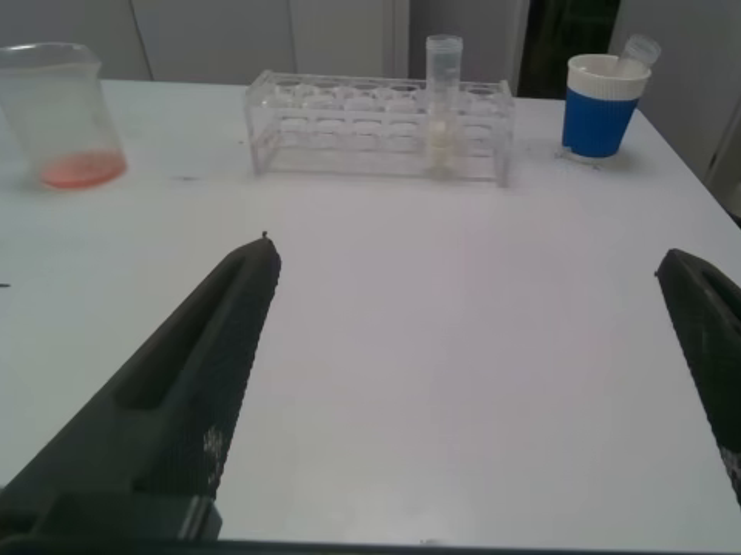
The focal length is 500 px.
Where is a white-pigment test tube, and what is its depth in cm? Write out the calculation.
Pixel: (443, 105)
Opposite edges: (442, 178), (444, 36)
Size in pixels = √((444 − 442)² + (178 − 36)²) = 142 px
True size ≈ 12.2 cm
Distance from the camera = focal length × true size / size in pixels = 500 × 12.2 / 142 = 43.0 cm
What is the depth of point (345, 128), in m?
0.47
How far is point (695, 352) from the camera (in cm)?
10.6
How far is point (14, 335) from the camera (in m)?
0.30
